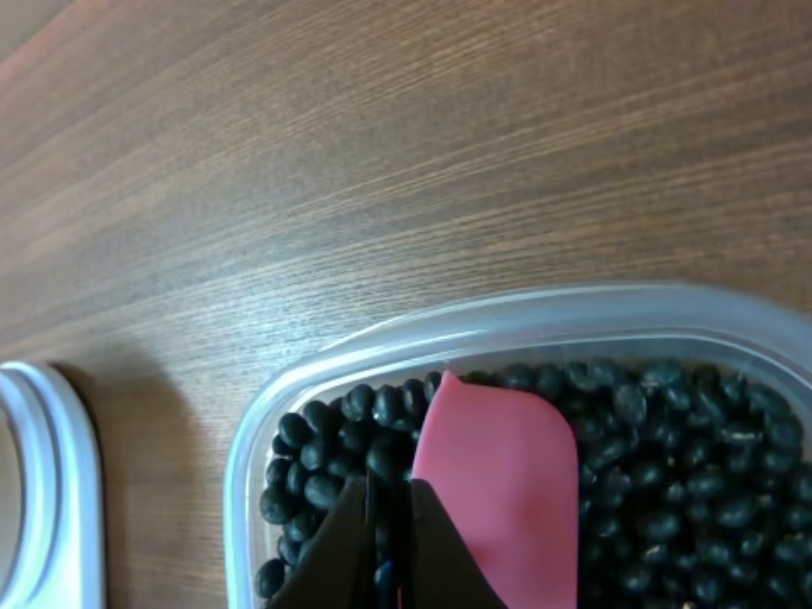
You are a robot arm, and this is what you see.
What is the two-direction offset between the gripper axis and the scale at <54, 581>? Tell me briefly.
Slide 17.6 centimeters left and 17.9 centimeters down.
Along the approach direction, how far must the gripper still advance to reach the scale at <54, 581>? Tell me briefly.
12.5 centimeters.
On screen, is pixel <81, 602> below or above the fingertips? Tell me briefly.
Pixel <81, 602> appears below the fingertips in the image.
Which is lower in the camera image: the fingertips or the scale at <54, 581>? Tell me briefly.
In the camera image, the scale at <54, 581> appears lower than the fingertips.
